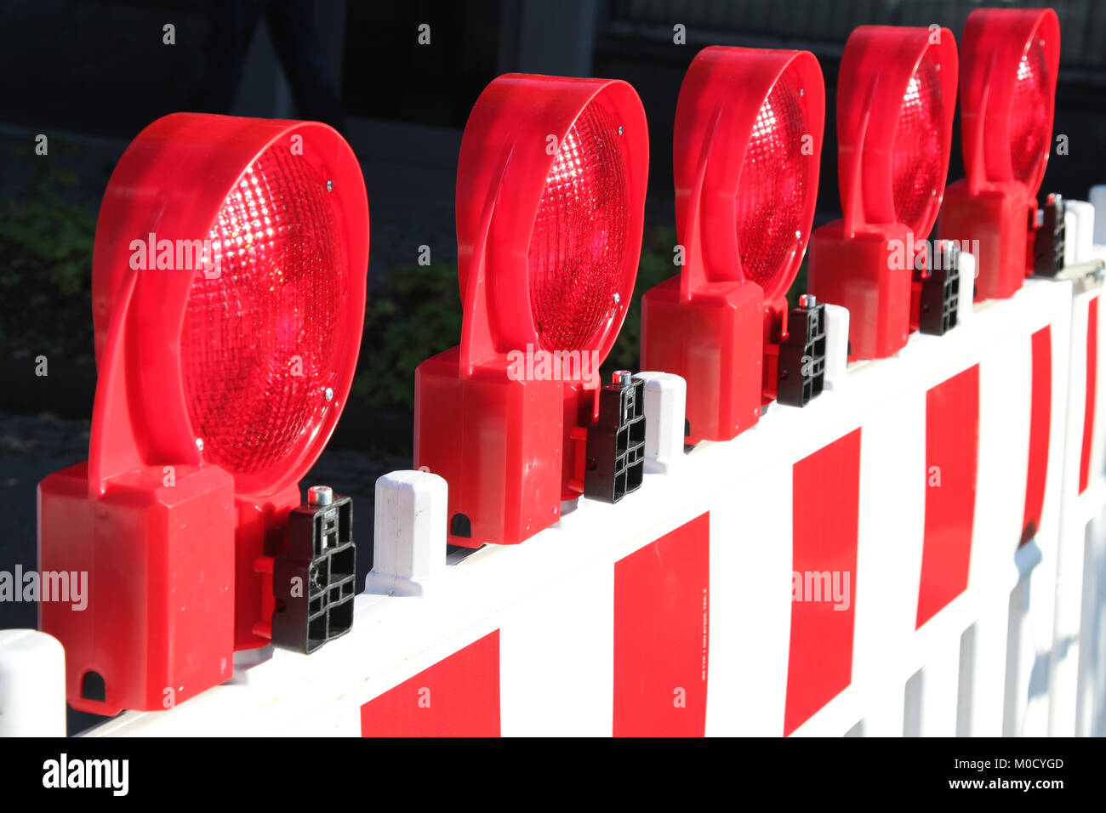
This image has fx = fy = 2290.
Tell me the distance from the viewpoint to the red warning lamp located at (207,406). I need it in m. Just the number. 1.231
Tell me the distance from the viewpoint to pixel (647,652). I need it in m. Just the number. 1.469
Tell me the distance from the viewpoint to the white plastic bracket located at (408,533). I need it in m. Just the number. 1.305
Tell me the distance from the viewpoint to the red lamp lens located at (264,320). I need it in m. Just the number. 1.251
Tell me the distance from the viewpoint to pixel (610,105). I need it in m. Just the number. 1.456
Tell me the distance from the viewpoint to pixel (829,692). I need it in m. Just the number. 1.711
